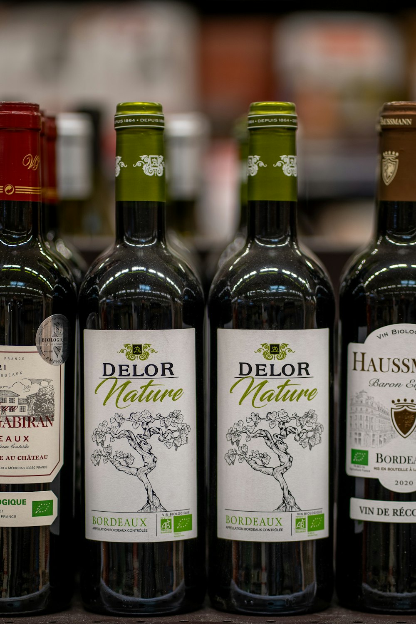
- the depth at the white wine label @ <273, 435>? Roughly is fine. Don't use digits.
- Seventy-nine centimetres.
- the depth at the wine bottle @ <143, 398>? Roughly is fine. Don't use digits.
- Seventy-eight centimetres.
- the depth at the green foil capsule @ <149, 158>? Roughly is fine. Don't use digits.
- Seventy-nine centimetres.
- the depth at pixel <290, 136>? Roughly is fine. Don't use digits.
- Eighty centimetres.
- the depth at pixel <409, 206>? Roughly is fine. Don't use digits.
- Eighty-two centimetres.
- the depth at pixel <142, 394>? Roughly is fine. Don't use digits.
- Seventy-eight centimetres.
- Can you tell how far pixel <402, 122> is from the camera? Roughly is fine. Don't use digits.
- Eighty centimetres.
